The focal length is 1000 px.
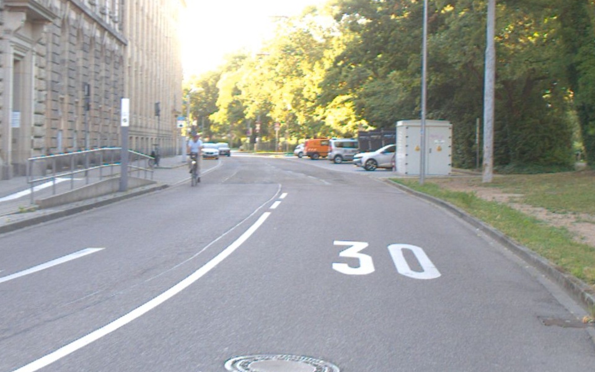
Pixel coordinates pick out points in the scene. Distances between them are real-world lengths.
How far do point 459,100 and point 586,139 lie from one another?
17.7 metres

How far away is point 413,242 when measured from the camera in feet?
51.9

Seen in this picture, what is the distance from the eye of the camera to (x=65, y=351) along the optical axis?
6.99 m

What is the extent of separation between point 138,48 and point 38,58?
118 feet

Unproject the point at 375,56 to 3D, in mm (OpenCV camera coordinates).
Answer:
(4073, -6430, 52290)

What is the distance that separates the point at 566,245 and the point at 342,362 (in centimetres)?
828

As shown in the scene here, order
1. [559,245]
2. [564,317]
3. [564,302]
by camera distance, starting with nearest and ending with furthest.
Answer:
[564,317], [564,302], [559,245]

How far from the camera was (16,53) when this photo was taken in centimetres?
2688

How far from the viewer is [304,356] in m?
7.28

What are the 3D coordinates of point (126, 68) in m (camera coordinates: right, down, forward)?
(-10.24, -6.70, 59.13)

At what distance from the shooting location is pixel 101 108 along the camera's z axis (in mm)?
51223

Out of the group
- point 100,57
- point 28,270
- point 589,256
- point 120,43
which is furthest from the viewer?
point 120,43

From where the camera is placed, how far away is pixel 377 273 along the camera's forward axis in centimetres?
1188

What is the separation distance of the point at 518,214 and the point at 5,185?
12.1 metres

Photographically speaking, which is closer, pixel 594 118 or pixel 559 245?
pixel 559 245

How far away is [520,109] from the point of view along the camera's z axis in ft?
160

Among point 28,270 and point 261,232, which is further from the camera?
point 261,232

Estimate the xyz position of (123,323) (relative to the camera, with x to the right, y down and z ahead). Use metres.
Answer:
(-1.41, 1.07, 8.12)

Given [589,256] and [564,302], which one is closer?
[564,302]

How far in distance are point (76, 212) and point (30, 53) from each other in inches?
369

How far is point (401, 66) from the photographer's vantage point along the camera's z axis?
5279cm

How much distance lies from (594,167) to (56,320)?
31543mm

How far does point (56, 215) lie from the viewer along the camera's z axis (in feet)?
62.7
